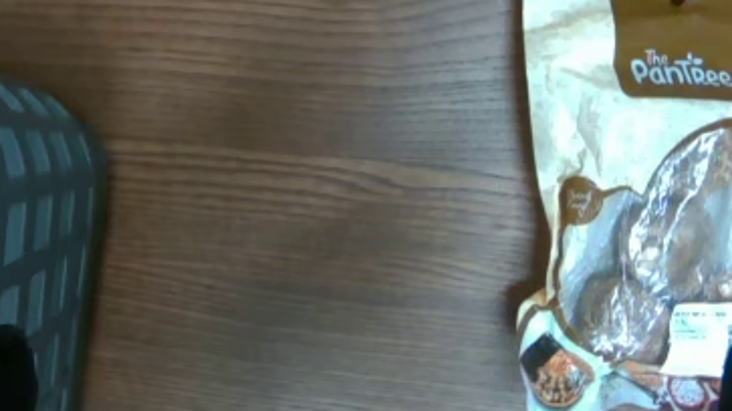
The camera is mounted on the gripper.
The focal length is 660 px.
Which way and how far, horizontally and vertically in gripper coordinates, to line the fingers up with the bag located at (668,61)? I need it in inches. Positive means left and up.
-5.9, -1.5

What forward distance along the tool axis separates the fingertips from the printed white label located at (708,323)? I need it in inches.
7.1

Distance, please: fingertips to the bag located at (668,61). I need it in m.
0.281

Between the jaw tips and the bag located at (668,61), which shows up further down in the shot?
the jaw tips

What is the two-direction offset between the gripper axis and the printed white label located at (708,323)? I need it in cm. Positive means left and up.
-17.1, -15.7

